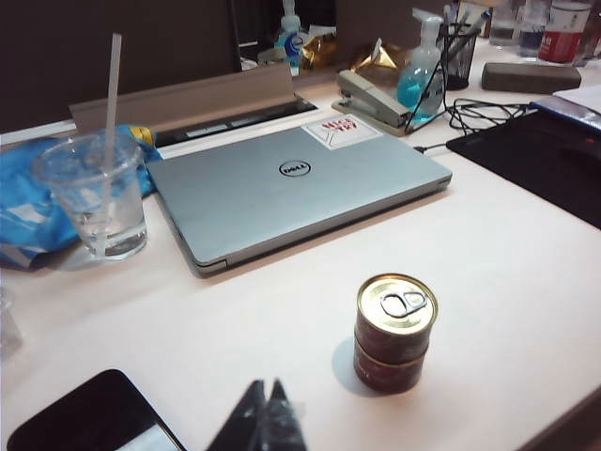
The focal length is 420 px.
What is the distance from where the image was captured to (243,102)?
0.756 meters

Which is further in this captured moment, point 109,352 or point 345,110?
point 345,110

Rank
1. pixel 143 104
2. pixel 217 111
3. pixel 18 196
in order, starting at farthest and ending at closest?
1. pixel 217 111
2. pixel 143 104
3. pixel 18 196

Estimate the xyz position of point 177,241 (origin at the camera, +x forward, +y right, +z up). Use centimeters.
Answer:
(46.0, -14.2, -1.5)

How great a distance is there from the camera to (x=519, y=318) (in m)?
0.367

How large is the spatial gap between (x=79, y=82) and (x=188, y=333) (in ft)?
1.612

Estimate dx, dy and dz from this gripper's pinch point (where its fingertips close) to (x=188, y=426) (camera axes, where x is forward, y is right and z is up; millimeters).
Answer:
(204, -75, -101)

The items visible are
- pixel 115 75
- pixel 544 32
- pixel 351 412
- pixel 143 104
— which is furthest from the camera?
pixel 544 32

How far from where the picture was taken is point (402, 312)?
0.285 m

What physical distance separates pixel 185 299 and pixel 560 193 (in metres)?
0.443

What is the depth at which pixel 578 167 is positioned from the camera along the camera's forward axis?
21.88 inches

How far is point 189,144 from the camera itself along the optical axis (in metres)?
0.645

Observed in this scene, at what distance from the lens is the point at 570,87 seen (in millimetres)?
747

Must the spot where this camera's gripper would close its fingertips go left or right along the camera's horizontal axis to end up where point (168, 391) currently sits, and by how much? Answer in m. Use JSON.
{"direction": "left", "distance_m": 0.095}

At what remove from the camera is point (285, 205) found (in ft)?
1.550

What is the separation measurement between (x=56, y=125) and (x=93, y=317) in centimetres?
41.9

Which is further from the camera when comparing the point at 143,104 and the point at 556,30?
the point at 556,30

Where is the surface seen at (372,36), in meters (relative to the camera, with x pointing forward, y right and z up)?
(0.864, 0.129, 0.384)

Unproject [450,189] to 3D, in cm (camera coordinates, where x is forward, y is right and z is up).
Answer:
(53.0, 17.6, 4.6)

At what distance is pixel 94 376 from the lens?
332mm

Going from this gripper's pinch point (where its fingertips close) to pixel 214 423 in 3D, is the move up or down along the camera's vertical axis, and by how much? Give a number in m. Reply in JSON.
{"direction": "down", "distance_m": 0.100}

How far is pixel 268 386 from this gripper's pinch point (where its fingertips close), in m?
0.242

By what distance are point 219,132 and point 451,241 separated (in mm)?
399

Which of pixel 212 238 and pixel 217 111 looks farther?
pixel 217 111

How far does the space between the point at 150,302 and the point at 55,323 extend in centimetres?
8.0

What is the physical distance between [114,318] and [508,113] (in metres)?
0.650

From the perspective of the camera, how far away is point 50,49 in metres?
0.611
